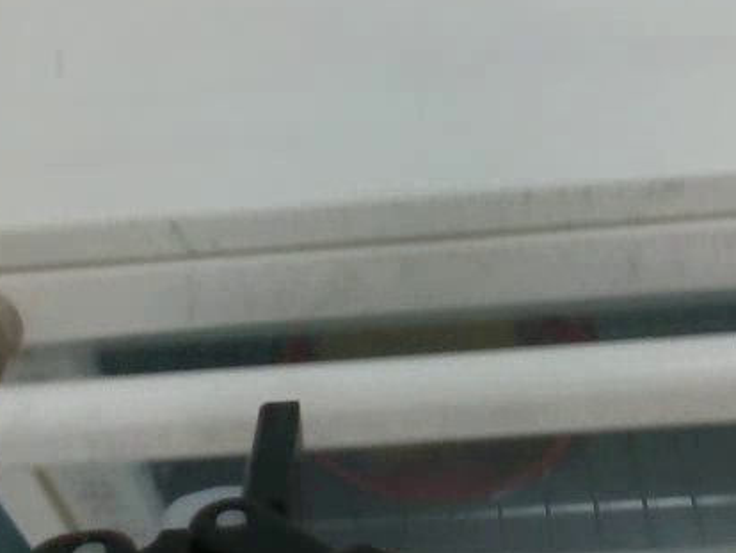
depth at the spot at pixel (315, 265): 0.310 metres
camera range to the spot at pixel (728, 180): 0.296 metres
sensor-to-spot at pixel (553, 111) distance: 0.321 metres
farther-by the spot at pixel (27, 500) vs the spot at pixel (141, 173): 0.072 metres
the spot at pixel (464, 139) distance to camera: 0.316 metres
distance between the spot at pixel (200, 216) and the spot at pixel (27, 500): 0.151 metres
the spot at pixel (200, 216) z distance from camera: 0.305 metres
